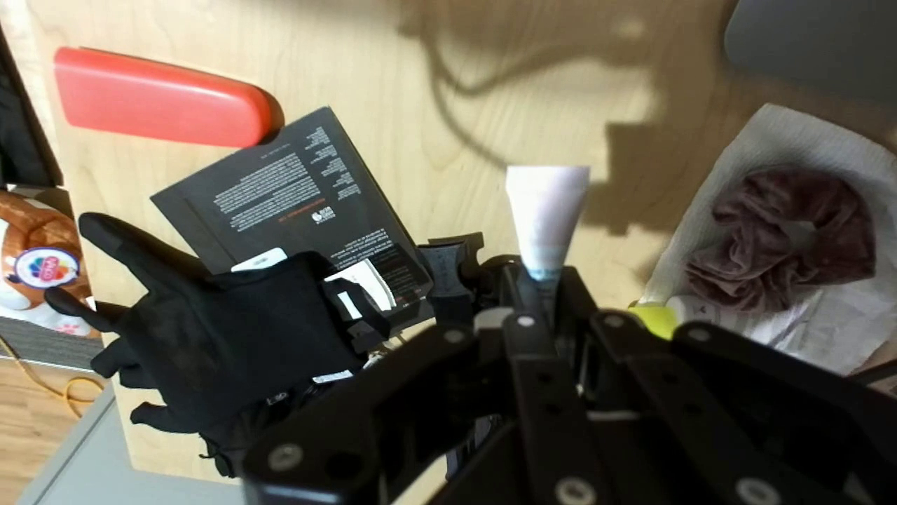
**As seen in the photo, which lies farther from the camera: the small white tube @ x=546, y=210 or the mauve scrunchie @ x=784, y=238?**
The mauve scrunchie lies farther out.

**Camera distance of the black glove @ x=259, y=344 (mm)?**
Estimated at 337 millimetres.

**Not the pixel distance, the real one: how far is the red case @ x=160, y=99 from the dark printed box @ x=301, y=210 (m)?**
Somewhere around 0.095 metres.

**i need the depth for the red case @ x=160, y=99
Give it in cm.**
The depth is 27.3 centimetres.

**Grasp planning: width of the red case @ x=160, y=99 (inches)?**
About 1.6 inches, judging by the image.

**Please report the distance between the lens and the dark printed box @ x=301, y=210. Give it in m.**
It's roughly 0.319 metres from the lens.

